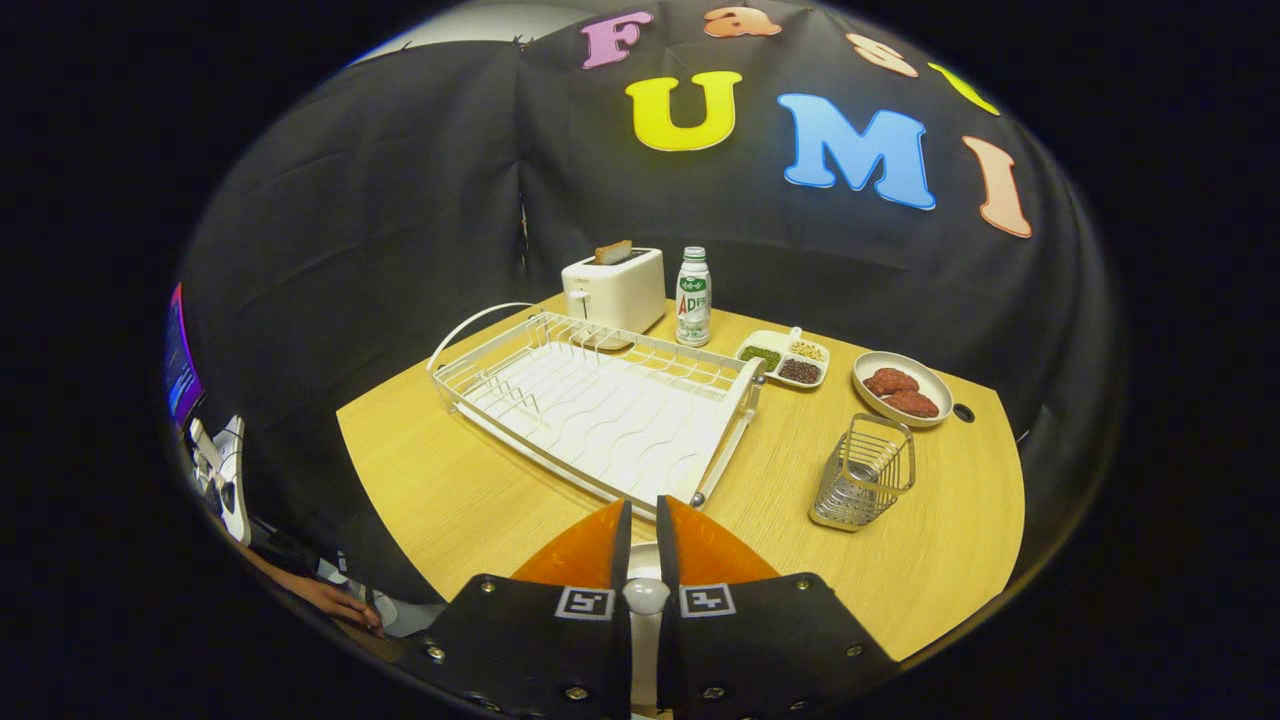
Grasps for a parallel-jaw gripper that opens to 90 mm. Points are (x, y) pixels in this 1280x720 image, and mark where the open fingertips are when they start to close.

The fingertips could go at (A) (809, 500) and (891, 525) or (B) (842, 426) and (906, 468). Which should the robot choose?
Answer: B

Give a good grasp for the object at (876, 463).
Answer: [[828, 447], [900, 471]]

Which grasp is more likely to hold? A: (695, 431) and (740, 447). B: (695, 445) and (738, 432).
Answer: A

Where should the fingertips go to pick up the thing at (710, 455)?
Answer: [[707, 414], [746, 427]]

